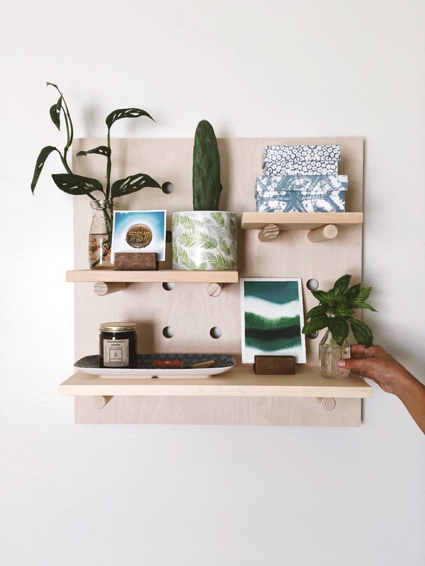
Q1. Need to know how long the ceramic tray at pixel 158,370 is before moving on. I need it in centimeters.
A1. 31.0 cm

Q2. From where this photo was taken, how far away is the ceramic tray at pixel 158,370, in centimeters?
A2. 148.2 cm

